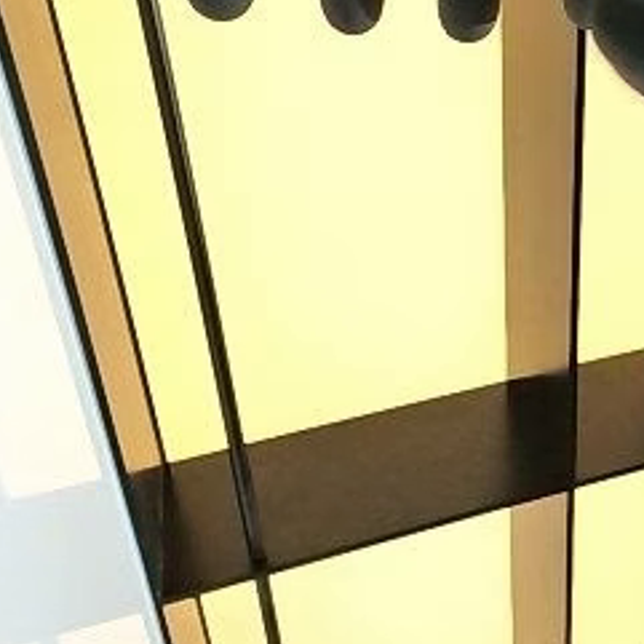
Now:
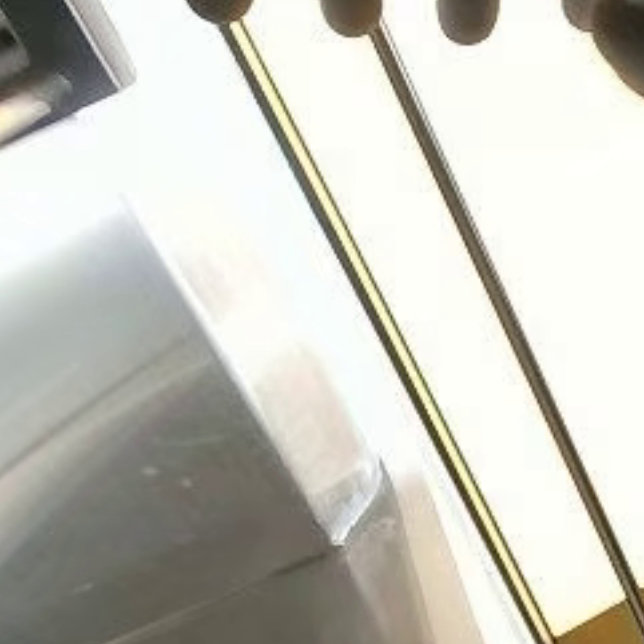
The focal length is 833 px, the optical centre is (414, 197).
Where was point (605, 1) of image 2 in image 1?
on the gripper
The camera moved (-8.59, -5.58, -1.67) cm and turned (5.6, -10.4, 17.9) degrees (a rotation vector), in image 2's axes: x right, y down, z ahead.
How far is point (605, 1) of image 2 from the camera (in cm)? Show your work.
Same point in image 1: it moves with the camera, so can't triangulate
Depth: about 6.6 cm
